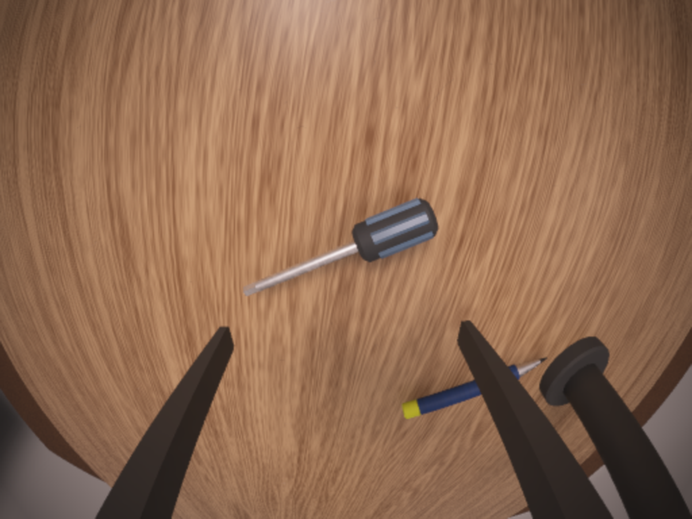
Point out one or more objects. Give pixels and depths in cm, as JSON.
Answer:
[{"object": "marker", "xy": [457, 393], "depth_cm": 23.4}, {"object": "screwdriver", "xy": [368, 241], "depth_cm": 15.9}]

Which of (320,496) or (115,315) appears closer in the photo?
(115,315)

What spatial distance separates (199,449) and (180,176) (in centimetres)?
34.2

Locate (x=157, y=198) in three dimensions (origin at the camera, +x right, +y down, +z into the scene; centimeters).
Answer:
(-12.5, -4.1, 16.8)

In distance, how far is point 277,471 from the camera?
319 mm

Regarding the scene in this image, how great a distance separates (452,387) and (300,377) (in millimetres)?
138

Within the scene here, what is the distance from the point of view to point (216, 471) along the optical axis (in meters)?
0.331

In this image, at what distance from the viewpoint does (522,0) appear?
0.115 metres

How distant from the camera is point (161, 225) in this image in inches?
6.95

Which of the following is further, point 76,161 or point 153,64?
point 76,161

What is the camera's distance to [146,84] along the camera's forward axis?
0.136m

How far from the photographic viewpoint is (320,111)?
0.151m

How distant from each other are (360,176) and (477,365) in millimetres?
119

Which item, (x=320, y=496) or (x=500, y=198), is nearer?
(x=500, y=198)

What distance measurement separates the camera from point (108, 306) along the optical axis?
8.09 inches

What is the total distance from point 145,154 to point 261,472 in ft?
1.297

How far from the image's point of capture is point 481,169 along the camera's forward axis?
6.51 inches

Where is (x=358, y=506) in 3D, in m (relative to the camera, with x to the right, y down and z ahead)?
(0.022, 0.420, 0.387)
